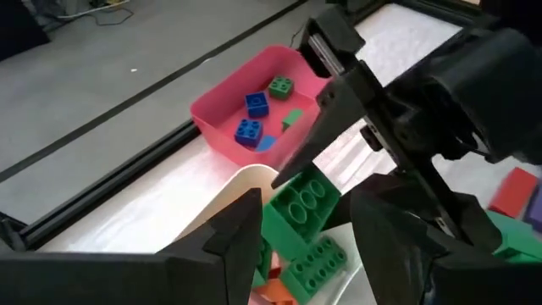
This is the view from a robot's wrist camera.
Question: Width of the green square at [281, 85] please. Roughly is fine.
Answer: 0.04 meters.

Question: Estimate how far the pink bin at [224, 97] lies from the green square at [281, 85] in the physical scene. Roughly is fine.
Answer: 0.10 meters.

